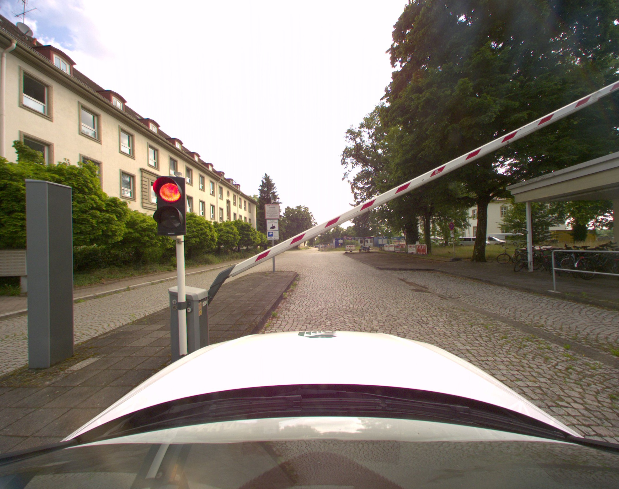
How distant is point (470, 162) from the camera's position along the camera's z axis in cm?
298

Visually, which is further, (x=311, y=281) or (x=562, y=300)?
(x=311, y=281)

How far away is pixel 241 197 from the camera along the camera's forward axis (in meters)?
46.1

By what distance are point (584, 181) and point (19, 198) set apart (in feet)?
61.5

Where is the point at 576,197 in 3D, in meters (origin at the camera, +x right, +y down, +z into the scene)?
(10.72, -1.84, 9.44)

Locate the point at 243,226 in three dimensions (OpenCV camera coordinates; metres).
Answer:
(-9.15, -2.10, 30.23)

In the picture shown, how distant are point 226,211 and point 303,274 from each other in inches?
1216

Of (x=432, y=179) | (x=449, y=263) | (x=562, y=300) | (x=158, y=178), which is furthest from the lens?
(x=449, y=263)

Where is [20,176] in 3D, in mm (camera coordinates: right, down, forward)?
(-9997, -2248, 7904)

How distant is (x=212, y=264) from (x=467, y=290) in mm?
20370

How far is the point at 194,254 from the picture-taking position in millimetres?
22902

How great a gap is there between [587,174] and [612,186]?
739mm

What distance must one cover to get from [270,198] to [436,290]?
48.3 m

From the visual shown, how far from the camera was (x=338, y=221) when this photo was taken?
3065mm

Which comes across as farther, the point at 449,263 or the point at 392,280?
the point at 449,263

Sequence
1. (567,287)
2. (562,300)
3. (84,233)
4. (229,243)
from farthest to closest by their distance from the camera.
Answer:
(229,243)
(84,233)
(567,287)
(562,300)

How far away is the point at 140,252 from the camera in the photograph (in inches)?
567

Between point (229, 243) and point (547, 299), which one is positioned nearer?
point (547, 299)

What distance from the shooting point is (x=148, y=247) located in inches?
546

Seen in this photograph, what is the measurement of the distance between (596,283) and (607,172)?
333 centimetres

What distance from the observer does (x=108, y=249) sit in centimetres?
1334

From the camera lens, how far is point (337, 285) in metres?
9.06

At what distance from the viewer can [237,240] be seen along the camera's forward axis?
26557mm
